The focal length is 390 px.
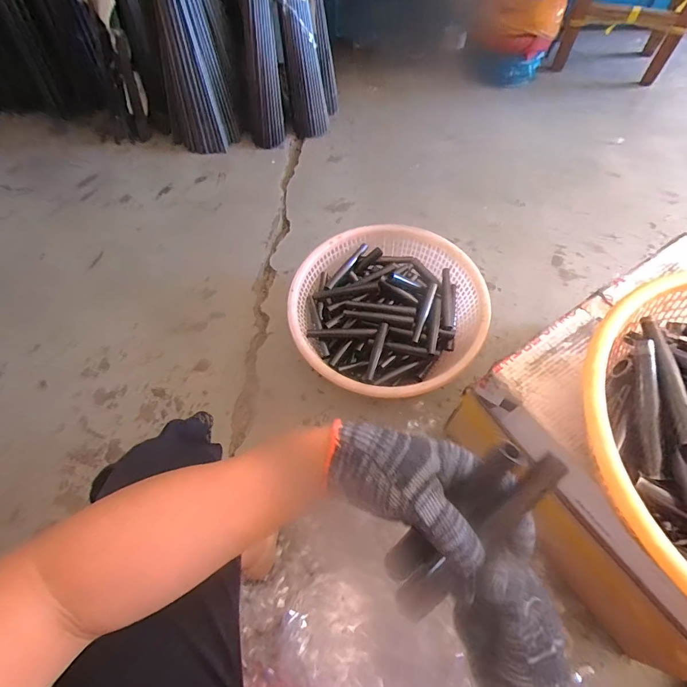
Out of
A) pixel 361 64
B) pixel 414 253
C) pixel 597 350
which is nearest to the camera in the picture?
pixel 597 350

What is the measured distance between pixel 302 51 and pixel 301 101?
12.0cm

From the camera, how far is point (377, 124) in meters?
1.279

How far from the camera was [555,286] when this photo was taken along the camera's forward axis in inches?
37.90

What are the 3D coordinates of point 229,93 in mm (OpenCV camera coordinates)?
(-331, -723, 1135)

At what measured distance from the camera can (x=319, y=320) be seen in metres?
0.867

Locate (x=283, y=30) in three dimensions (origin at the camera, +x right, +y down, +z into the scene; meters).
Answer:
(-0.165, -0.853, 1.068)

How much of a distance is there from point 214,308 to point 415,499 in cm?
80.4

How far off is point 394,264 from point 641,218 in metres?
0.711

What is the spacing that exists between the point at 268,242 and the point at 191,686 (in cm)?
90.8

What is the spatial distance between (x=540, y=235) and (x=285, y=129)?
0.808 m

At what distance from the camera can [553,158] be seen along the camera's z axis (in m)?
1.176

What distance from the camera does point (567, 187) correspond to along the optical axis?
1.106 m

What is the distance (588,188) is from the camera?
3.596 ft

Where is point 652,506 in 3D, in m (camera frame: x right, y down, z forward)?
(0.312, 0.165, 0.396)

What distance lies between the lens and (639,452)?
0.425 m

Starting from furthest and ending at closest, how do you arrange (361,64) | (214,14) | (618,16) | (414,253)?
1. (361,64)
2. (618,16)
3. (214,14)
4. (414,253)

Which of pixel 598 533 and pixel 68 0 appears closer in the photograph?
pixel 598 533

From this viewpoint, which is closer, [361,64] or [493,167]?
[493,167]

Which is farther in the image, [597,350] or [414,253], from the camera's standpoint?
[414,253]

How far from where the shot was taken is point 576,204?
1.080 metres

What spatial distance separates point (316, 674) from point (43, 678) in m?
0.370

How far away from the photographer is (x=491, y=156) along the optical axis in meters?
1.186
